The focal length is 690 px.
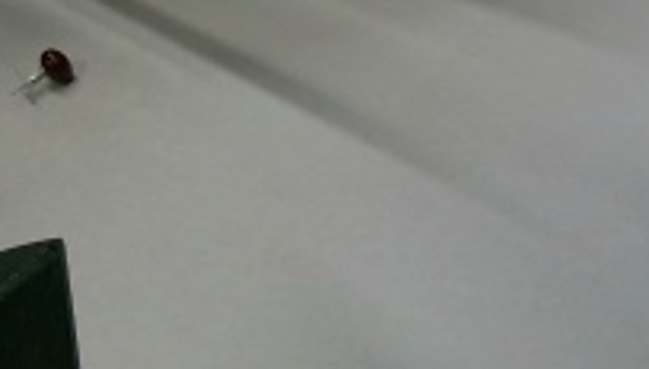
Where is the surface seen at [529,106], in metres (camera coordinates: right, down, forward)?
(0.055, -0.021, 0.185)

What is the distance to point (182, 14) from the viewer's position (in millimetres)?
247

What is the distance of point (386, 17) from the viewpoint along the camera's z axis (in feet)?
0.737

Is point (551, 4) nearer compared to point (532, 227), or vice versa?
point (532, 227)

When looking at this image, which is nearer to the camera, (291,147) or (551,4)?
(291,147)

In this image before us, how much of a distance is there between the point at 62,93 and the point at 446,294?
14.7 centimetres

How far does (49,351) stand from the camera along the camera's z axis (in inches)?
3.05

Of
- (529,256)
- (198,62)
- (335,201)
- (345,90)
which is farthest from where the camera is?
(198,62)

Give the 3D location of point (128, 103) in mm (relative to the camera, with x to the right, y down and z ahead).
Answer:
(-61, -25, 218)

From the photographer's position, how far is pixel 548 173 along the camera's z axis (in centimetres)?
16.9

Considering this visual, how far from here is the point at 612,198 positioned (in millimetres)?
160

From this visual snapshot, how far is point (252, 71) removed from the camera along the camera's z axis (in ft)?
0.716

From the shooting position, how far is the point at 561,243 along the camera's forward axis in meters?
0.154

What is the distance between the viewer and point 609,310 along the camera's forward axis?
0.141 m

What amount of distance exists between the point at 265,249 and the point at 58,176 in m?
0.072

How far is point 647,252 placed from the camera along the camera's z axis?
148 mm

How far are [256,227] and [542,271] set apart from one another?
0.070 m

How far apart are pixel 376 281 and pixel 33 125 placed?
4.99 inches

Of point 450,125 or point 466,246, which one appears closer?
point 466,246

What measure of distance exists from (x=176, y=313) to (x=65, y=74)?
4.18 inches

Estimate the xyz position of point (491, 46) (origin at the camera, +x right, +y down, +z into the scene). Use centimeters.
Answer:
(5.0, -4.1, 20.5)

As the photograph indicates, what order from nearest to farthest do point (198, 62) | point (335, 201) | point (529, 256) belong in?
point (529, 256) → point (335, 201) → point (198, 62)

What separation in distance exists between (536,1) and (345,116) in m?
0.074
